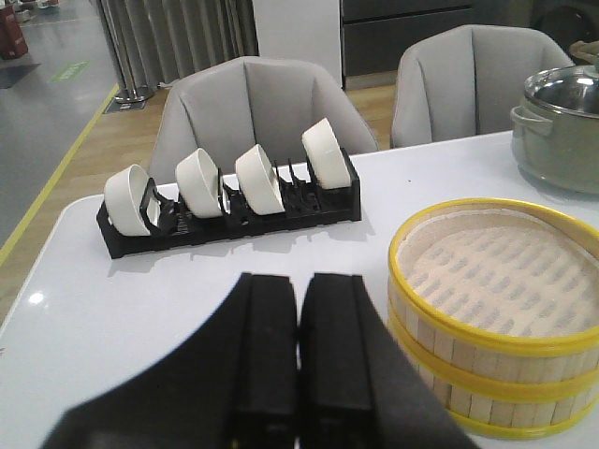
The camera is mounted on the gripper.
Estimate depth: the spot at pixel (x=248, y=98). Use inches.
41.1 in, roughly.

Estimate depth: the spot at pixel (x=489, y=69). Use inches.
43.1 in, roughly.

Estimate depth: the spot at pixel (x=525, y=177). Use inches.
31.9 in, roughly.

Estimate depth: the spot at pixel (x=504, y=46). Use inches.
42.7 in, roughly.

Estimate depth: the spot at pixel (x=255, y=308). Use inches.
3.8 in, roughly.

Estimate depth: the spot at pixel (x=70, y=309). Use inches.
25.1 in, roughly.

